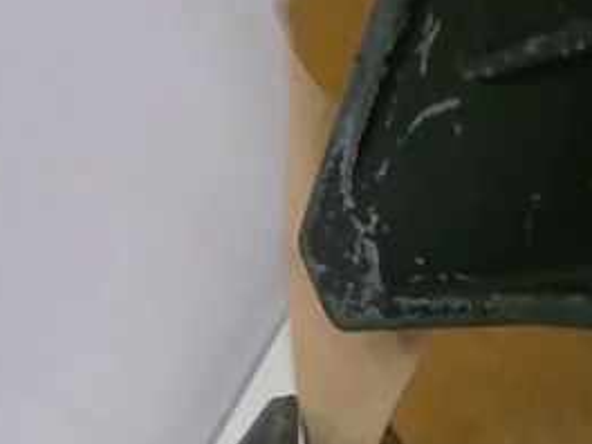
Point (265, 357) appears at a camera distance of 752mm.
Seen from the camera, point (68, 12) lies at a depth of 579mm.
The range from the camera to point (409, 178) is 85mm.
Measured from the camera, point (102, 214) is 655mm away.
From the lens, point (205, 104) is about 649mm away.
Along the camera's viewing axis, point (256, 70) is 653mm out.
